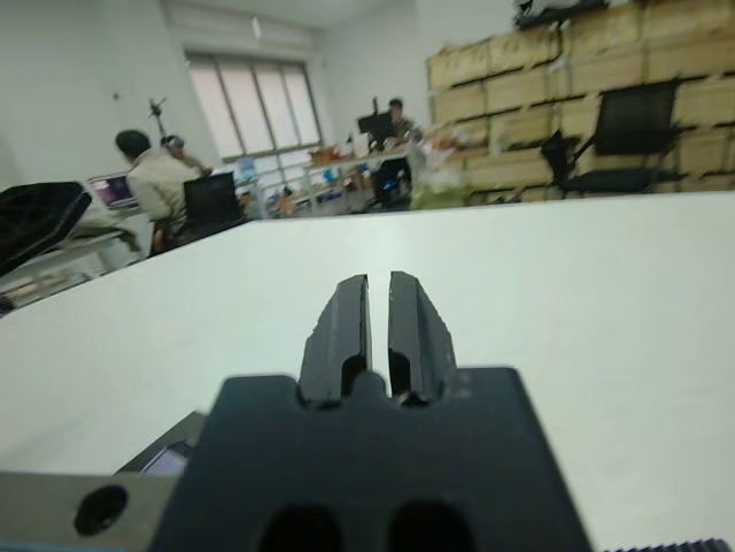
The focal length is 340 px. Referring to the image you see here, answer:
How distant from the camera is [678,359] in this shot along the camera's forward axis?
185 mm

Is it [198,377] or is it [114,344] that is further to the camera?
[114,344]

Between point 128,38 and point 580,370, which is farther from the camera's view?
point 128,38

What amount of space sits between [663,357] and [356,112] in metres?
5.227

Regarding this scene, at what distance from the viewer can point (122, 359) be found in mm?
315

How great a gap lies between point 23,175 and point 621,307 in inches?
157.99

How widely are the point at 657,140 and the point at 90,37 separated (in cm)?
446.1

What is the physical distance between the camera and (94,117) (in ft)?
9.844

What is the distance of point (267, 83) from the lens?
4.607 meters

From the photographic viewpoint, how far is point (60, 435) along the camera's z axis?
0.228m

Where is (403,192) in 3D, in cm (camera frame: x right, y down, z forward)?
(28.8, -122.9, 407.1)

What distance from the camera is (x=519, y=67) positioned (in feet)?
7.764

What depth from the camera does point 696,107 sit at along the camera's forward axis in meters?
1.863

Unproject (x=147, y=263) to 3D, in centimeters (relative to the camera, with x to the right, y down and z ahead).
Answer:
(-46.2, -6.3, 67.7)

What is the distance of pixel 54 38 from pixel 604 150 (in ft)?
14.161

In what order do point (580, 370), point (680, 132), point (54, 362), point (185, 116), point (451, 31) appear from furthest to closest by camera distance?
1. point (185, 116)
2. point (451, 31)
3. point (680, 132)
4. point (54, 362)
5. point (580, 370)

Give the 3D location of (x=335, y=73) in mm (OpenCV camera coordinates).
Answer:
(-606, -3084, 4717)

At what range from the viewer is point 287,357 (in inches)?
10.43

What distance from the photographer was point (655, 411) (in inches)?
6.26

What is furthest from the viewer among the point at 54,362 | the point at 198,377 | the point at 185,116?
the point at 185,116

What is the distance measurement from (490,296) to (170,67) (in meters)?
4.526

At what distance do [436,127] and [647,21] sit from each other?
56.66 inches

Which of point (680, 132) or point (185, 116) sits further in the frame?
point (185, 116)
